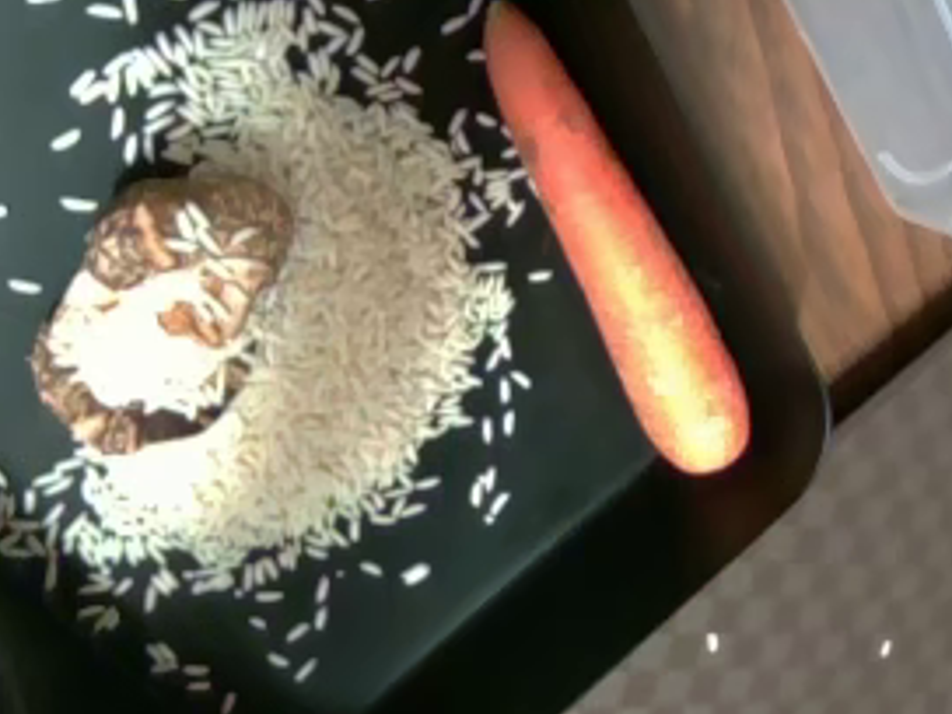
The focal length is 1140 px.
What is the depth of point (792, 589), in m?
0.374
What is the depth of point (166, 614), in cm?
27.3
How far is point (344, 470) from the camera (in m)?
0.282
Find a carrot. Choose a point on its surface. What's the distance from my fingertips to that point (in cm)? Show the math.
Where the fingertips would meet: at (553, 701), depth ~ 9.5 cm
Carrot: at (652, 320), depth ~ 28.8 cm
Forward = object depth - fingertip depth = 28.8 - 9.5 = 19.3 cm
Right of the fingertips ~ 2.3 cm
Down from the fingertips ~ -2.8 cm
Distance = sqrt(forward**2 + right**2 + down**2) = sqrt(19.3**2 + 2.3**2 + (-2.8)**2) = 19.6 cm
